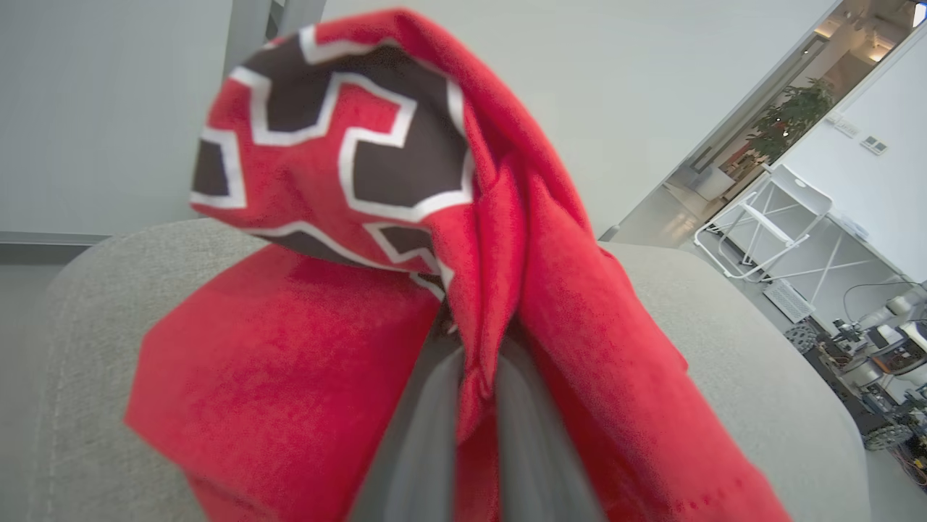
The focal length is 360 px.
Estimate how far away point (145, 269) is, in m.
0.189
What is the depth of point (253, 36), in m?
0.391
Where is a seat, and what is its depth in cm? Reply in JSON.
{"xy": [780, 178], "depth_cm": 261.0}
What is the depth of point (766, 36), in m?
0.738
